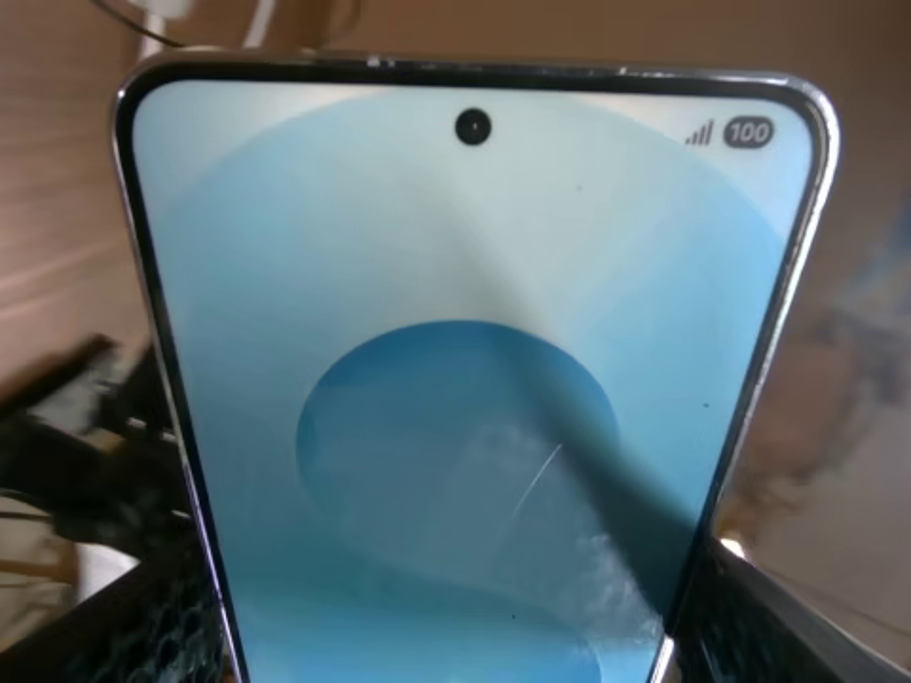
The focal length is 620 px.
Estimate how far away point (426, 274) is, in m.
0.065
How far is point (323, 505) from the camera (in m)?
0.079
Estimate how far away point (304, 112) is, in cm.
5.8
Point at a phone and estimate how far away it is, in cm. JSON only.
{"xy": [471, 249], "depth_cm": 6.3}
